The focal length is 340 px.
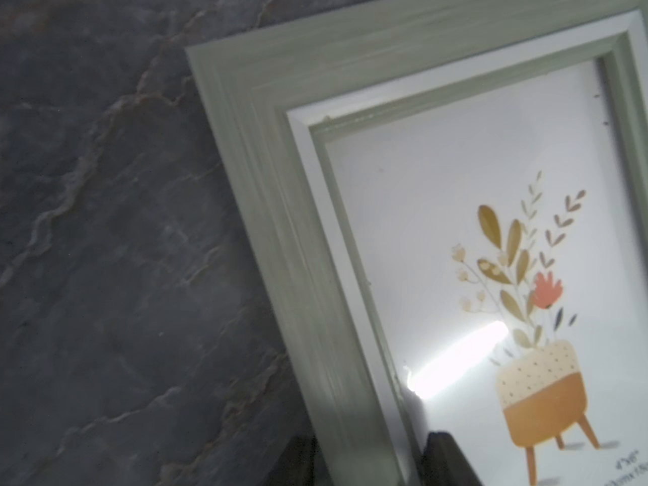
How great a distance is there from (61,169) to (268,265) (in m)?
0.062

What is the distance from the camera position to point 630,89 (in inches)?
3.77

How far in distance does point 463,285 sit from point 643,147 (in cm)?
6.9

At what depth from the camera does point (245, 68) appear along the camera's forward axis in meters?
0.090

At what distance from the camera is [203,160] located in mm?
102

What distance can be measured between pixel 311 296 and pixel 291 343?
12 mm

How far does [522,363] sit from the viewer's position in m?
0.097

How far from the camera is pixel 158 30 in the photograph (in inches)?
3.98

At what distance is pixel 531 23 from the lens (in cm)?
9.2

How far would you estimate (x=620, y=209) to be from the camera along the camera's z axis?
0.099 m

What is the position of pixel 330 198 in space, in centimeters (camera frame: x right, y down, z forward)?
(0.2, -1.1, 9.0)

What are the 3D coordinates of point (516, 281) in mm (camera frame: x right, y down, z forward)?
(60, 11, 98)

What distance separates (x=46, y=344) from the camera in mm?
99

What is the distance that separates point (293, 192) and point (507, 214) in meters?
0.064

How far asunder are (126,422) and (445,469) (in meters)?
0.088

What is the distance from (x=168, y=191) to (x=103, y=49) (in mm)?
38

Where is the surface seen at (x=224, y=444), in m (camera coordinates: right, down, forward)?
(-0.029, 0.056, 0.101)

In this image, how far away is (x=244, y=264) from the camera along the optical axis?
0.336 feet
